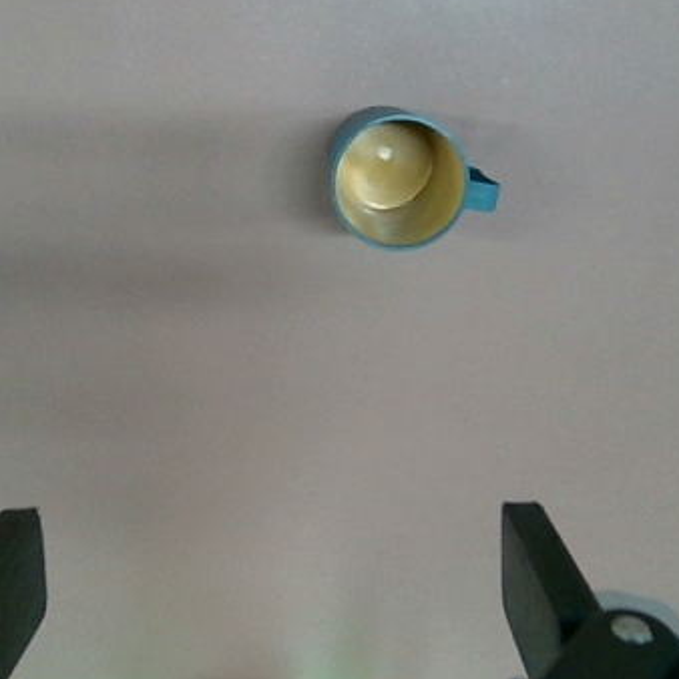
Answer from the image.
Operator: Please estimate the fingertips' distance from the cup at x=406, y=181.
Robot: 387 millimeters.
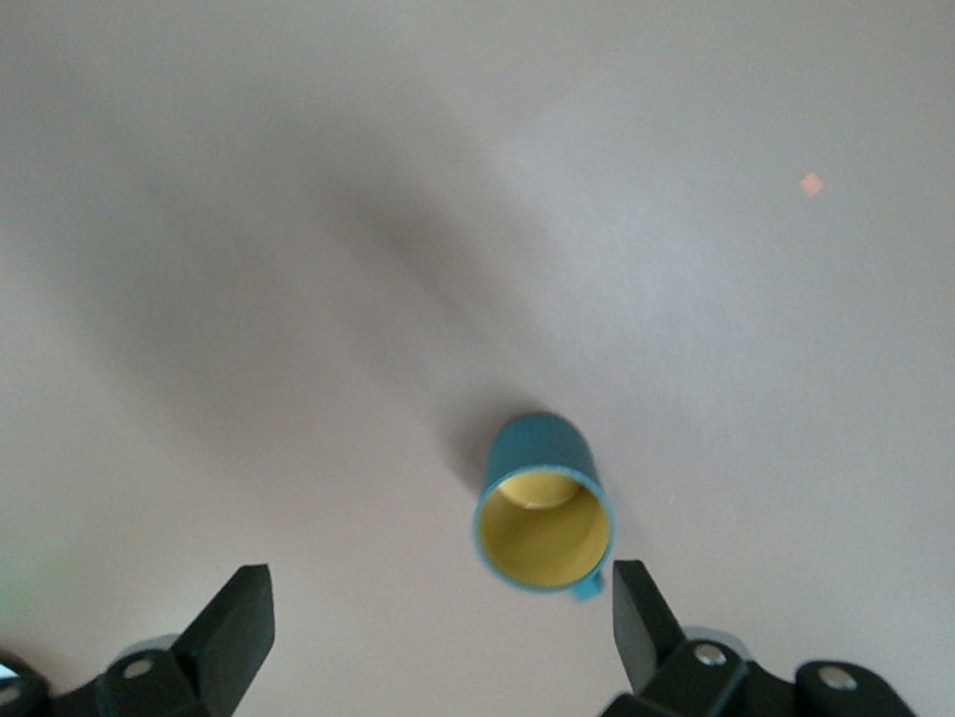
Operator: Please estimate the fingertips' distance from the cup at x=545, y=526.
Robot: 229 millimeters.
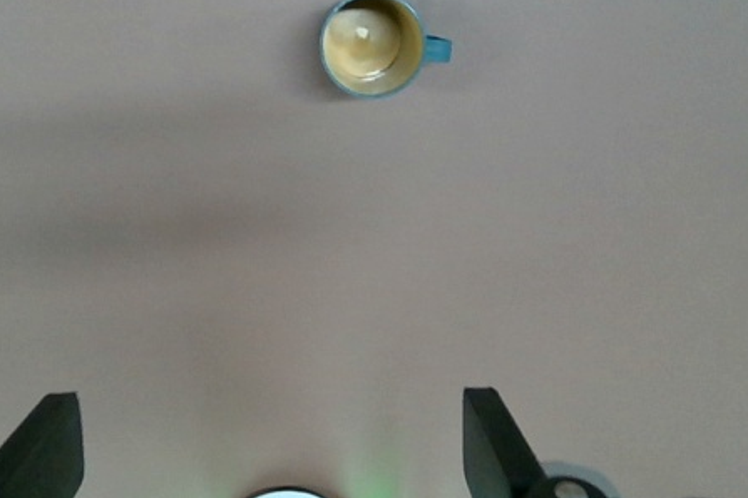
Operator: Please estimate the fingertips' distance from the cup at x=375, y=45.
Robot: 445 millimeters.
